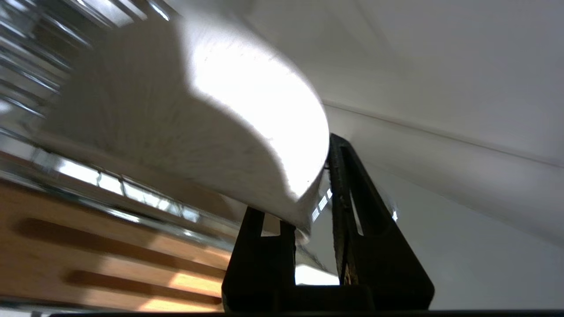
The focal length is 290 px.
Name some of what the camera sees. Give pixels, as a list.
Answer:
- bowl (198, 114)

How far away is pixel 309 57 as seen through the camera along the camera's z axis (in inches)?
13.77
